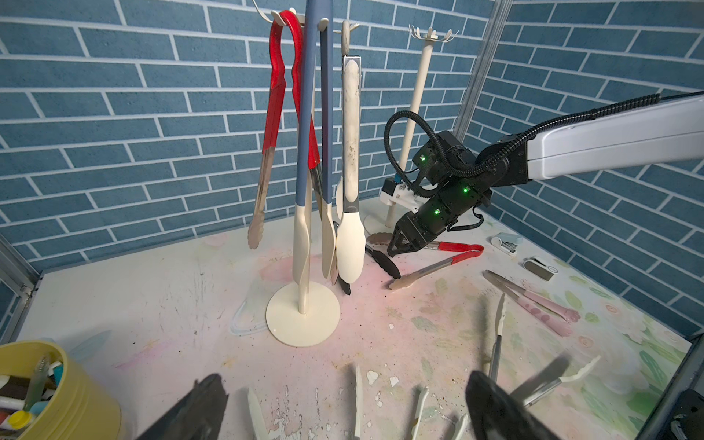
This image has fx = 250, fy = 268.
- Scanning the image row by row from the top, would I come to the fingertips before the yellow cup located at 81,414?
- Yes.
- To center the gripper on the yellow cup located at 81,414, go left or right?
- From what I can see, left.
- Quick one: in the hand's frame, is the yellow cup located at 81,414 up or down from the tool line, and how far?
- Shift 6.4 inches down.
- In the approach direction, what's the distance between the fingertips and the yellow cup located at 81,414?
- 3.0 inches from the fingertips.
